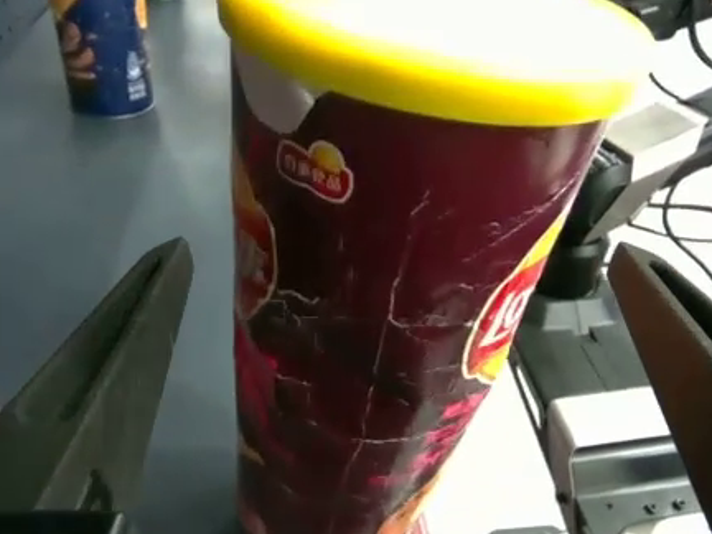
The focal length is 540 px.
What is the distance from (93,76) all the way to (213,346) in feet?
0.856

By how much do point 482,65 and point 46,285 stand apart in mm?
308

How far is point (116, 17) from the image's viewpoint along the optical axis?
40.2 centimetres

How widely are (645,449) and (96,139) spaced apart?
51.9 centimetres

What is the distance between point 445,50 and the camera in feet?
0.226

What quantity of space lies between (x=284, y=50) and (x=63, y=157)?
39.5 cm

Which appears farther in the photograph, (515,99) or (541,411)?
(541,411)

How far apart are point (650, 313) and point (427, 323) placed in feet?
0.162

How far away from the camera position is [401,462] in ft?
0.411

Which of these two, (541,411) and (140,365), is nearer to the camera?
(140,365)

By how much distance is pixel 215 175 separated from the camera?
41.2 cm

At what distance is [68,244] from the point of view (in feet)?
1.099

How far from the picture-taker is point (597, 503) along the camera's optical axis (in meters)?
0.452

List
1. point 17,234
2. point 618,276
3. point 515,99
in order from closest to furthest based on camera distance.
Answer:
point 515,99, point 618,276, point 17,234

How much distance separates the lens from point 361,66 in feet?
0.228

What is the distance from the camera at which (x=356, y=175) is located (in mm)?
80

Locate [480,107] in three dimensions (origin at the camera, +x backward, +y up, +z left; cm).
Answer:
(-6.8, 2.0, -1.5)

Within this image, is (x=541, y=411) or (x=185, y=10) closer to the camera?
(x=541, y=411)

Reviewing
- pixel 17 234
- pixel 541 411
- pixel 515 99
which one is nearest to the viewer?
pixel 515 99

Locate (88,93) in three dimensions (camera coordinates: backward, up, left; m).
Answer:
(-0.429, 0.134, 0.207)

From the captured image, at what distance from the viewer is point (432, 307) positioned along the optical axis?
3.62 inches

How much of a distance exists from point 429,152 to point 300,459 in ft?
0.282

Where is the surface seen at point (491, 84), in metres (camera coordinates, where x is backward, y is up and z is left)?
(-0.066, 0.022, -0.016)
